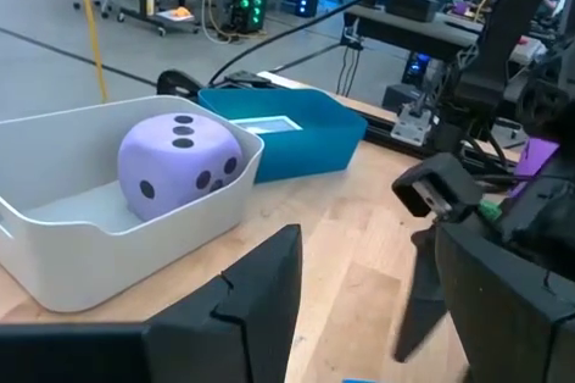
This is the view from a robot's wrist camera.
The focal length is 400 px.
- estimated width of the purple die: 102 mm
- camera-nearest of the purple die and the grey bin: the grey bin
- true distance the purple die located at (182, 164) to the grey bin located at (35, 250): 113 mm
